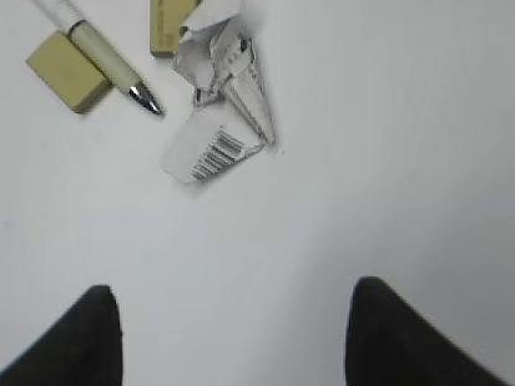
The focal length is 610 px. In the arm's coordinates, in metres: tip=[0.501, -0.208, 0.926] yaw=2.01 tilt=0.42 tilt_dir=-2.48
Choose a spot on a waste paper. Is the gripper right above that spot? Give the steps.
Waste paper: pixel (220, 82)
Where the gripper would land: (262, 250)
Offset right in the image ≈ -0.017 m
Offset up in the image ≈ 0.073 m
Image right, in the arm's axes = (cos(yaw), sin(yaw)) = (cos(2.01), sin(2.01)) = (-0.425, 0.905)
Image up, in the arm's axes = (-sin(yaw), cos(yaw)) = (-0.905, -0.425)
Move = offset right * image right + offset up * image up = -0.017 * (-0.425, 0.905) + 0.073 * (-0.905, -0.425) = (-0.059, -0.046) m
Goal = tip + move = (0.501, -0.208) + (-0.059, -0.046) = (0.442, -0.254) m
Length of the move = sqrt((-0.059)^2 + (-0.046)^2) = 0.075 m
Lined up (within 0.02 m)? 0.075 >= 0.02, so no
